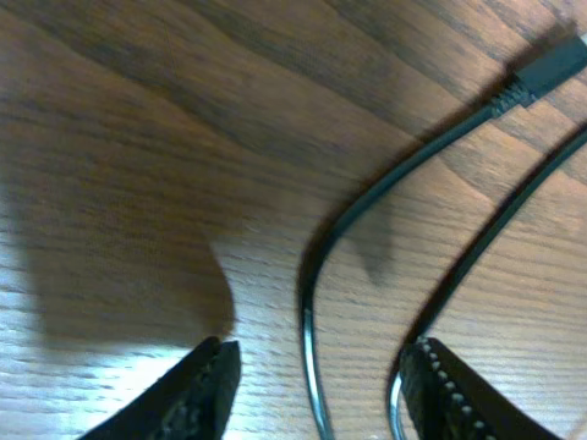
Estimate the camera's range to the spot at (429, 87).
I'd estimate 4.0 in.
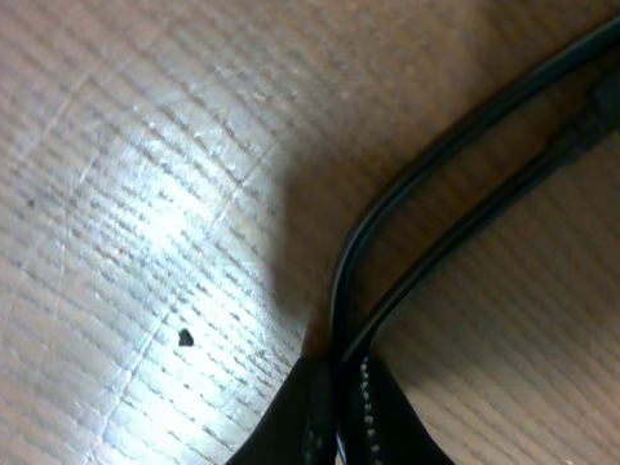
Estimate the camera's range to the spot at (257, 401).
I'd estimate 4.0 in.
